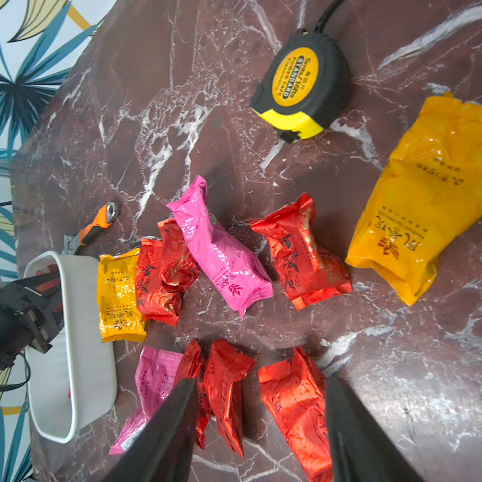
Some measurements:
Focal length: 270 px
Input: If the pink sachet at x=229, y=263 stays put, which way does the crinkled red foil tea bag at x=312, y=272 go to reach it, right or left?
Output: left
Input: To get to the crinkled red foil tea bag at x=312, y=272, does the tape measure need to travel up or down in the frame?
Output: down
Input: In this photo, is the tape measure on the right or the left side of the gripper?
Output: right
Input: Does moving the gripper forward 50 mm result in the fingertips stopping short of the crinkled red foil tea bag at x=312, y=272?
Output: yep
Input: Will the fingertips stop short of the tape measure if the gripper is pushed forward 90 mm?
Output: yep
